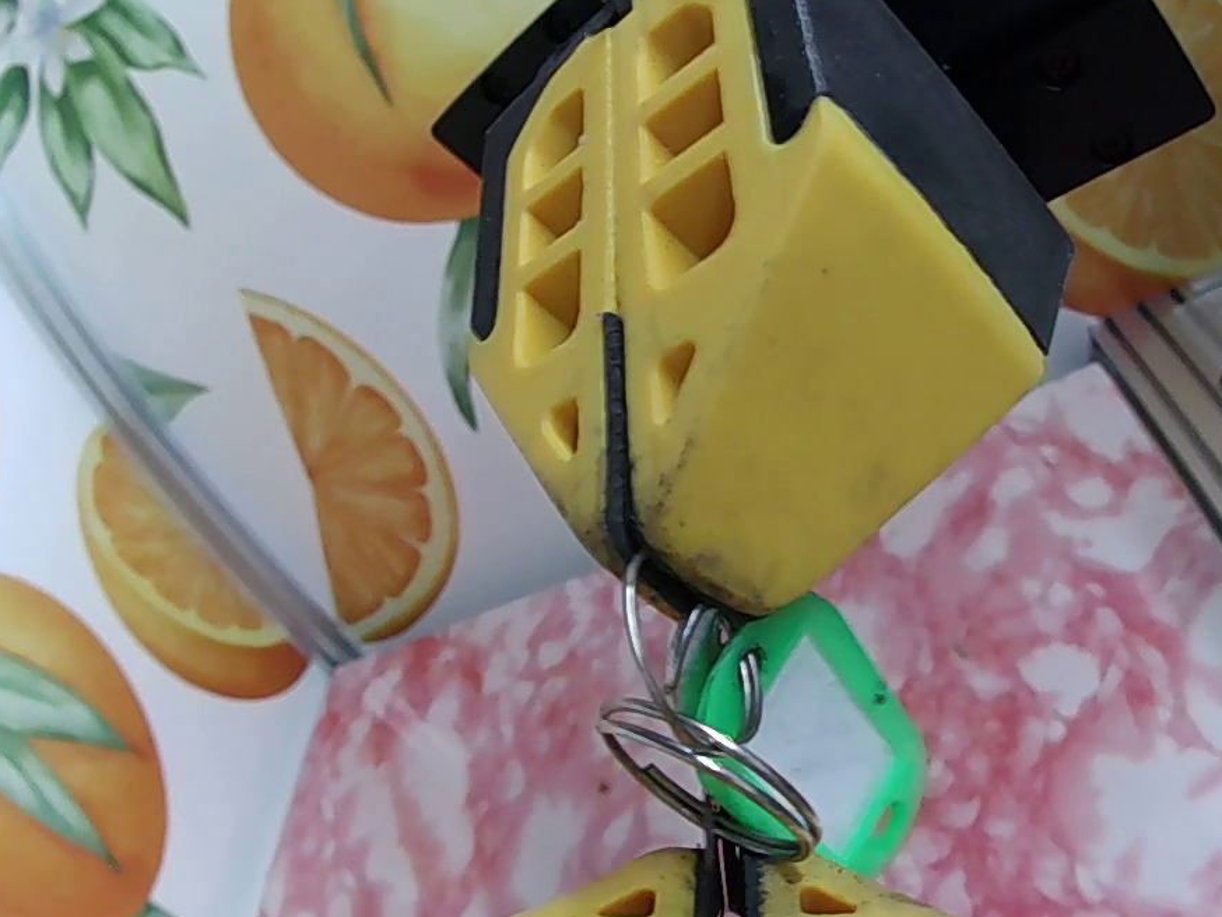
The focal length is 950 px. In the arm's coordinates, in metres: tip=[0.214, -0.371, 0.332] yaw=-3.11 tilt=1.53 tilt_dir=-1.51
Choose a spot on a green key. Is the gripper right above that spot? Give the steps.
Green key: pixel (838, 731)
Going straight down, the gripper lands: below the image
Error right in the image ≈ 0.021 m
Error up in the image ≈ 0.003 m
Image right, in the arm's axes = (cos(yaw), sin(yaw)) = (cos(-3.11), sin(-3.11)) = (-1.000, -0.032)
Image up, in the arm's axes = (-sin(yaw), cos(yaw)) = (0.032, -1.000)
Move = error right × image right + error up × image up = 0.021 × (-1.000, -0.032) + 0.003 × (0.032, -1.000) = (-0.021, -0.004) m
Target = tip + move = (0.214, -0.371) + (-0.021, -0.004) = (0.193, -0.375) m
Distance to move = √((-0.021)² + (-0.004)²) = 0.021 m
Lined up (within 0.02 m)? 0.021 ≥ 0.02, so no
